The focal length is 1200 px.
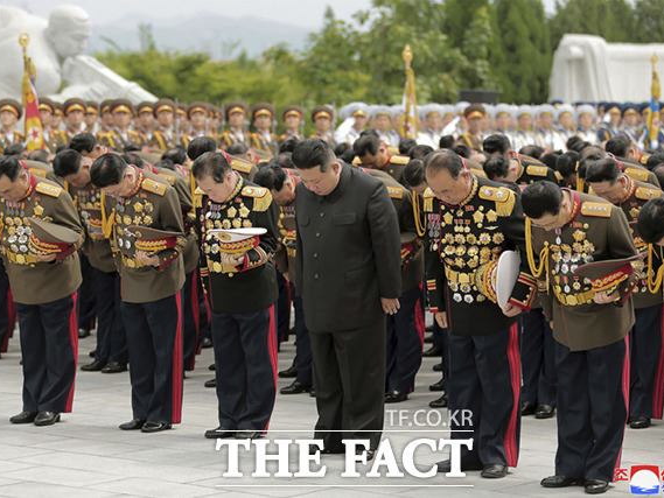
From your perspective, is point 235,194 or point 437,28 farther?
point 437,28

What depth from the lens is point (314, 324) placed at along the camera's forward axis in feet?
22.7

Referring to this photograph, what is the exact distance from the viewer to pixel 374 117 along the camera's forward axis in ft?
62.8

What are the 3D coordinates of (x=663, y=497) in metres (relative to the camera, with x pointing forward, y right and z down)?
(5.94, 1.65, 1.24)

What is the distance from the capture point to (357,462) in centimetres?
682

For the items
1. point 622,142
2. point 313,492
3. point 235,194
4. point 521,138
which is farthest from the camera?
point 521,138

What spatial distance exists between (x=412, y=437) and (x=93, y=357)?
14.3ft

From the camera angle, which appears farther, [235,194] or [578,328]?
[235,194]

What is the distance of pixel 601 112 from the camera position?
81.6ft

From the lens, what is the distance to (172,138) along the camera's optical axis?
16993mm

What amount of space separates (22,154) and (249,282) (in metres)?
5.45

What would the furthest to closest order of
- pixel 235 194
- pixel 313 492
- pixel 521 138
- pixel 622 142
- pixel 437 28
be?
1. pixel 437 28
2. pixel 521 138
3. pixel 622 142
4. pixel 235 194
5. pixel 313 492

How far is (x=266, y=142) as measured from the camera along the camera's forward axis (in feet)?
56.4

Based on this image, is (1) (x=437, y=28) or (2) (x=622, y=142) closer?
(2) (x=622, y=142)

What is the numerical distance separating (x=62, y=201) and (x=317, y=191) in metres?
2.27

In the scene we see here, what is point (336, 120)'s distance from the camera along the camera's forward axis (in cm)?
2714

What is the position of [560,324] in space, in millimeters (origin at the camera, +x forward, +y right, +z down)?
(6343, 1215, 403)

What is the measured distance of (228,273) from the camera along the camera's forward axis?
7527 millimetres

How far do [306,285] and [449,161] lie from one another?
3.79 feet

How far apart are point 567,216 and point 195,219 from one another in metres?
2.81

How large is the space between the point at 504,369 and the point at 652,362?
1.96 metres

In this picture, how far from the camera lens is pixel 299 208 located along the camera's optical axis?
708 cm

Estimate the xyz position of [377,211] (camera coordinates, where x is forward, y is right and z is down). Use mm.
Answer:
(6775, 258, -212)
